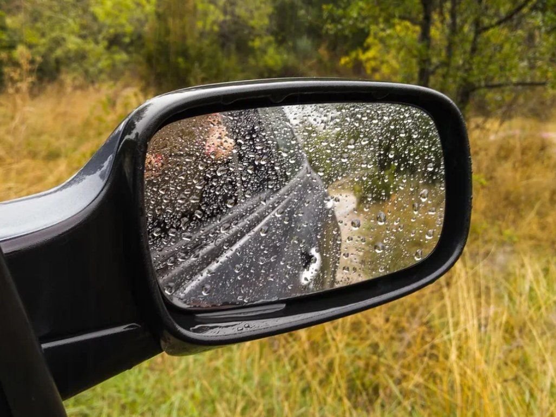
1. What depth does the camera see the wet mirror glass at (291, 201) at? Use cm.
40.7 cm
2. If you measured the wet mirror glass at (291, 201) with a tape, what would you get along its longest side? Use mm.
170 mm
